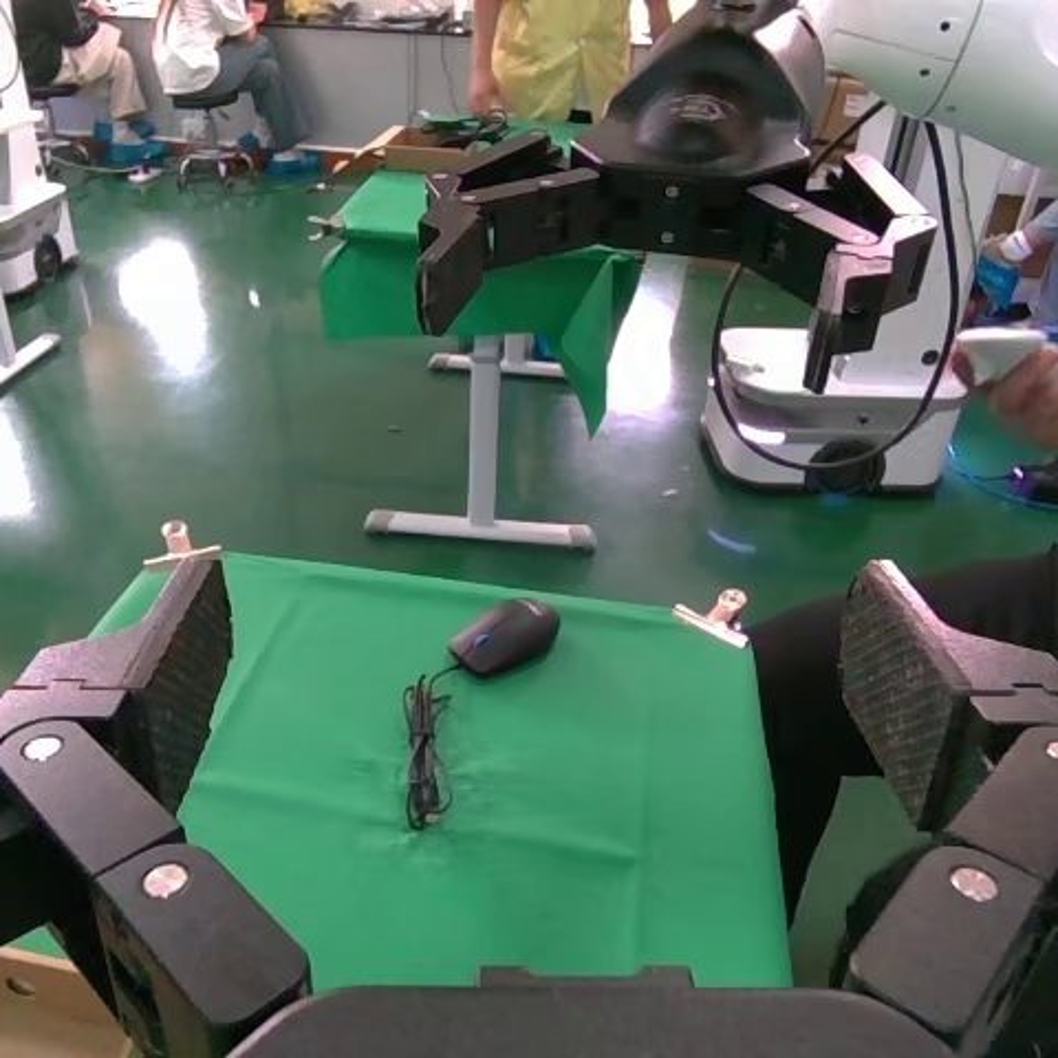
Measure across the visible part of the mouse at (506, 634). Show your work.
Real size ~ 10.0 cm
Edge pixels: (456, 660), (557, 610)
Size in the image = sqrt((557 - 456)**2 + (660 - 610)**2) = 113 px
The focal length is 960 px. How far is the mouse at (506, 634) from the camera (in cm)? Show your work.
Depth = focal length * real size / size in the image = 960 * 10.0 / 113 = 85.0 cm
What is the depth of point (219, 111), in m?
4.834
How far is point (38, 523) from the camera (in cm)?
221.8
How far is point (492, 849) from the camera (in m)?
0.669
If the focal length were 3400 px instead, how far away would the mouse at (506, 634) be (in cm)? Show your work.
Depth = focal length * real size / size in the image = 3400 * 10.0 / 113 = 300.9 cm
